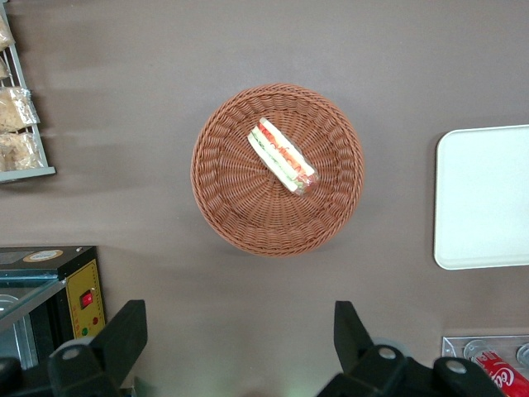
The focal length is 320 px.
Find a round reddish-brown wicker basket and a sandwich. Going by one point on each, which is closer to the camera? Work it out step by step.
Round reddish-brown wicker basket: pixel (235, 199), depth ~ 59.6 cm
Sandwich: pixel (283, 158), depth ~ 49.0 cm
Compare the depths: 49.0 < 59.6
Closer to the camera: sandwich
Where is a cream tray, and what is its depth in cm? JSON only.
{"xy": [483, 199], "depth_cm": 59.5}
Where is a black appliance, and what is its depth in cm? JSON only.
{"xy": [75, 289], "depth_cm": 55.5}
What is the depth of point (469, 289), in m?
0.631
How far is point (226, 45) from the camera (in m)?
0.556
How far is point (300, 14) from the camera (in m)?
0.543
